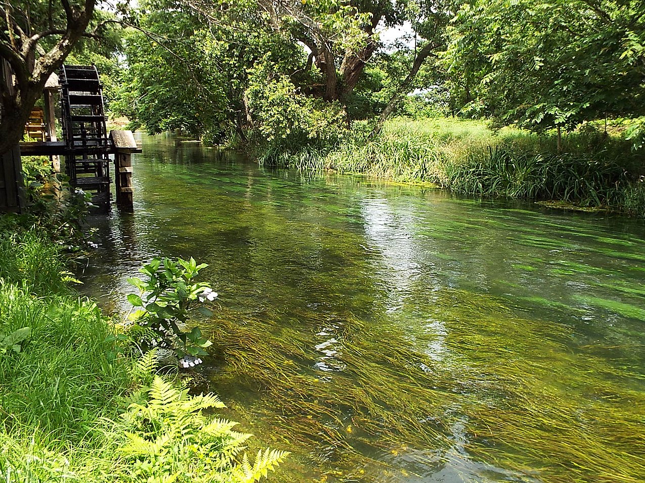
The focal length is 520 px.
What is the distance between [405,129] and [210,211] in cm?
1149

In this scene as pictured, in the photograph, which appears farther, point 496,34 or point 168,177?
point 168,177

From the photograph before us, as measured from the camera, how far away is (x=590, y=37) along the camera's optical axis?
10.7 metres

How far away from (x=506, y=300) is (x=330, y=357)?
2.70 meters

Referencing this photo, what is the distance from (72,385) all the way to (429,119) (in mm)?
23125

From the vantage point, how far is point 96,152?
11.4 meters

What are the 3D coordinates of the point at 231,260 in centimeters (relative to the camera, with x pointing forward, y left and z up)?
(785, 136, -28)

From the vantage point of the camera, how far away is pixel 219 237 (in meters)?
9.34

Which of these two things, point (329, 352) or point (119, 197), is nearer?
point (329, 352)

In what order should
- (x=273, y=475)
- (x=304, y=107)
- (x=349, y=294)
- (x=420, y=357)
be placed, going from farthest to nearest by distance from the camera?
1. (x=304, y=107)
2. (x=349, y=294)
3. (x=420, y=357)
4. (x=273, y=475)

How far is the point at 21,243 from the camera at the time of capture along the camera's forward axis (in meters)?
6.08

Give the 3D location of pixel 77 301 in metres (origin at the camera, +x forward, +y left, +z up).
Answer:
(4.92, 2.27, -0.55)

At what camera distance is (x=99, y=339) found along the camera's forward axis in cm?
391

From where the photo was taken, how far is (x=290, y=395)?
4034mm

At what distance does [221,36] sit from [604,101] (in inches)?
329

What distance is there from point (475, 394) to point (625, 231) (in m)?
8.07

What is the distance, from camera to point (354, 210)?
1261 cm

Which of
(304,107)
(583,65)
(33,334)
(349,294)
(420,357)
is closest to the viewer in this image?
(33,334)

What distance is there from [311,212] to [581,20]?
24.7ft

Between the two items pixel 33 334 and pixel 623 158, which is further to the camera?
pixel 623 158

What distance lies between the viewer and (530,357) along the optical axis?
4696 millimetres

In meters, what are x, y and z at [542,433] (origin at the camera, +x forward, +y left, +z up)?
(3.52, -1.50, -1.31)

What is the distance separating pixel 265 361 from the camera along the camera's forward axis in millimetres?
4557
